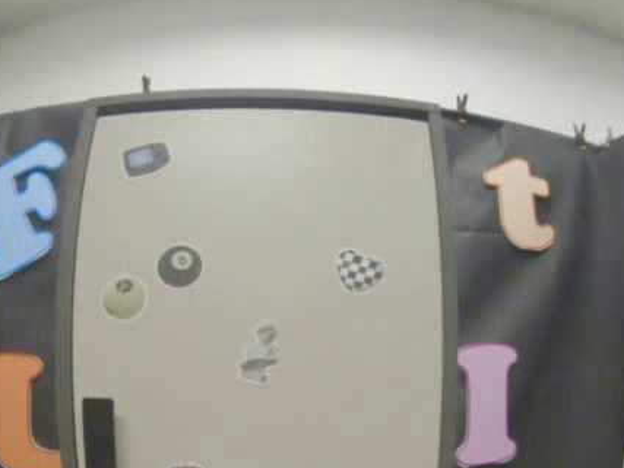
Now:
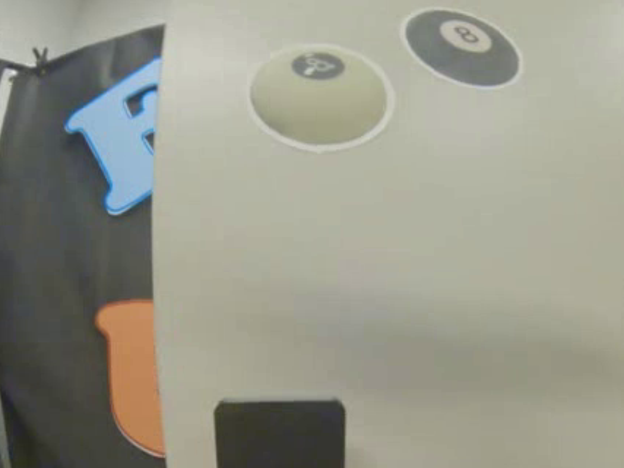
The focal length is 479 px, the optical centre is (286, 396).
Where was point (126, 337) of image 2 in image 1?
[3, 383]
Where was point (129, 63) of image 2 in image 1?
[22, 141]
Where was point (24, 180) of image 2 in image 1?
out of view
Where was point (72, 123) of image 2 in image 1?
out of view
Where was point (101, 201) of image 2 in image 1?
out of view
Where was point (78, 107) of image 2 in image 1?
out of view
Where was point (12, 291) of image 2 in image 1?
out of view
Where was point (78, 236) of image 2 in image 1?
out of view
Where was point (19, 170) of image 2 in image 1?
out of view
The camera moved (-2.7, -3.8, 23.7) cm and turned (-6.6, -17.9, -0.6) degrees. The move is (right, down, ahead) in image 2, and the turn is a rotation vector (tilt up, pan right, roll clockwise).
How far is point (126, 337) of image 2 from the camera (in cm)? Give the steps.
Match in image 1: (3, 383)
Lens distortion: too large to triangulate
Depth ≈ 81.6 cm
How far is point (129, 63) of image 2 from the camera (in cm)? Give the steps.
Match in image 1: (22, 141)
Lens distortion: too large to triangulate
Depth ≈ 73.3 cm
